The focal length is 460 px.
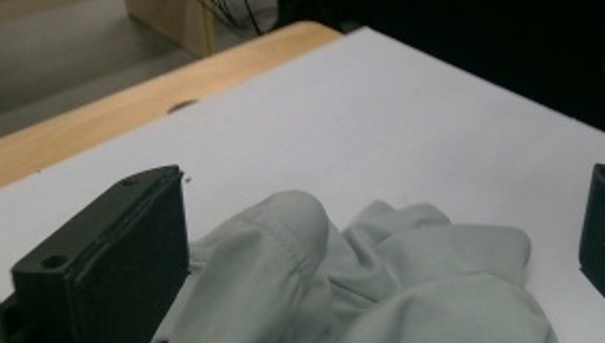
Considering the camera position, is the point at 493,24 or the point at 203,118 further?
the point at 493,24

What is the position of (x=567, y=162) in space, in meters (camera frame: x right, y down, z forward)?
(0.234, -0.007, 0.390)

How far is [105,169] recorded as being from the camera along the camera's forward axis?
1.252 ft

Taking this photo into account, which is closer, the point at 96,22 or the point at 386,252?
the point at 386,252

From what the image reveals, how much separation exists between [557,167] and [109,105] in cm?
43.6

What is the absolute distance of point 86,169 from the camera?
382 millimetres

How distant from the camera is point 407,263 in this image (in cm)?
28.2

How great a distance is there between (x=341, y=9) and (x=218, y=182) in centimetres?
95.5

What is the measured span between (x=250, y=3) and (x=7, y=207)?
169.8cm

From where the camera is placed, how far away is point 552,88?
2.443ft

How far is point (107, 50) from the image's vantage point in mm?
1698

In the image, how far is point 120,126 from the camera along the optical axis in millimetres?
458

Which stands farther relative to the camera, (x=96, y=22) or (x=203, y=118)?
(x=96, y=22)

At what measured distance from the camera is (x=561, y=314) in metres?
0.278

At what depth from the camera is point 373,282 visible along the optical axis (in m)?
0.280

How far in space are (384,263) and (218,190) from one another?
0.145m

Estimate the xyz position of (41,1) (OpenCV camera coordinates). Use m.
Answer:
(-0.703, -0.462, 1.273)
